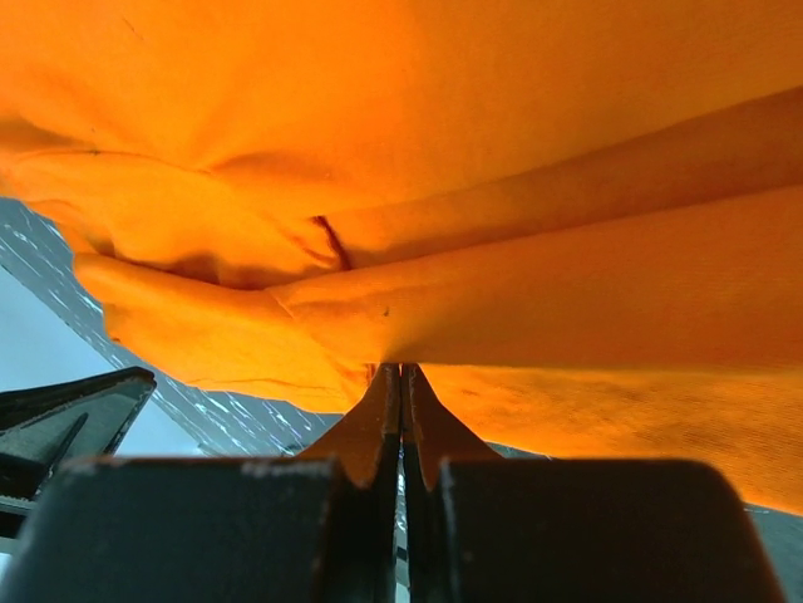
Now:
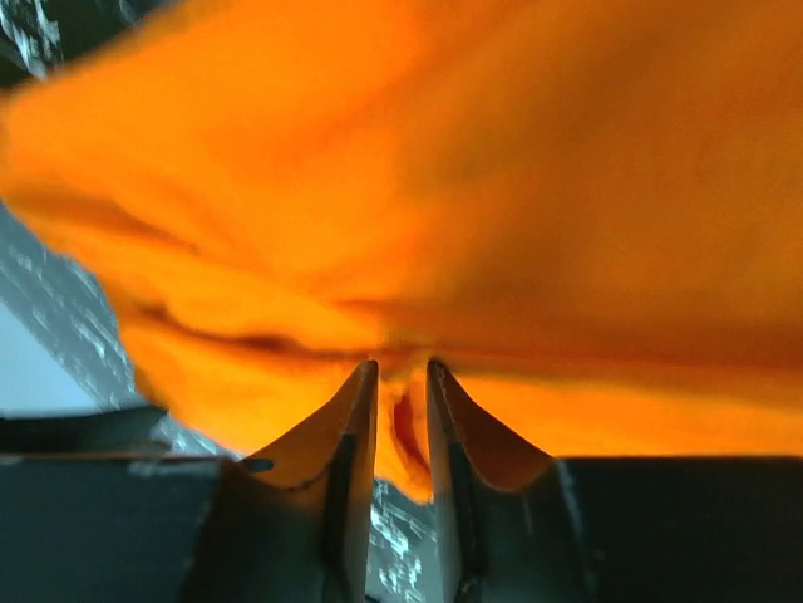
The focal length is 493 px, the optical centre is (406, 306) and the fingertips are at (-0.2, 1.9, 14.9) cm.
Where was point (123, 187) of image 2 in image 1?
[15, 92]
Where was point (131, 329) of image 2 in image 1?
[85, 269]
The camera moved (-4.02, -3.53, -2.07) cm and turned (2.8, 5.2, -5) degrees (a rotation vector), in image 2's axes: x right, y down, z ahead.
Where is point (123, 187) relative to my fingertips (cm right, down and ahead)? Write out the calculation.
Same point in image 1: (15, 92)
Lens distortion: small
Corrected for the turn = (15, 92) rotated by (-2.8, -5.2, 5) degrees = (-32, 68)
Shift in x = -32 - 123 = -155 px
Pixels from centre = -32 - 406 = -438 px
Depth = (focal length * move right - pixels from centre * move ahead) / shift = (493 * (-4.02) - (-438) * (-2.07)) / (-155) = (-1981.86 - 906.66) / (-155) = -2888.52 / (-155) = 18.6 cm
Right of the camera = (x - centre x) * depth / focal length = (123 - 406) * 18.6 / 493 = -10.7 cm
Down from the camera = (y - centre y) * depth / focal length = (187 - 306) * 18.6 / 493 = -4.5 cm
Offset = (right, down, depth) - fingertips = (-10.7, -4.5, 18.6) - (-0.2, 1.9, 14.9) = (-10.5, -6.4, 3.7) cm
If I closed now, would that point be between the fingertips? no
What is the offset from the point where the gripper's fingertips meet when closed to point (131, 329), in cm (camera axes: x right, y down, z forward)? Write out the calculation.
Same point in image 1: (85, 269)
Lens distortion: small
Corrected for the turn = (85, 269) rotated by (-2.8, -5.2, 5) degrees = (22, 260)
Shift in x = 22 - 131 = -109 px
Pixels from centre = 22 - 406 = -384 px
Depth = (focal length * move right - pixels from centre * move ahead) / shift = (493 * (-4.02) - (-384) * (-2.07)) / (-109) = (-1981.86 - 794.88) / (-109) = -2776.74 / (-109) = 25.5 cm
Right of the camera ≈ -14.4 cm
Down from the camera ≈ 1.2 cm
Offset = (right, down, depth) - fingertips = (-14.4, 1.2, 25.5) - (-0.2, 1.9, 14.9) = (-14.2, -0.7, 10.6) cm
If I closed now, would that point be between the fingertips? no
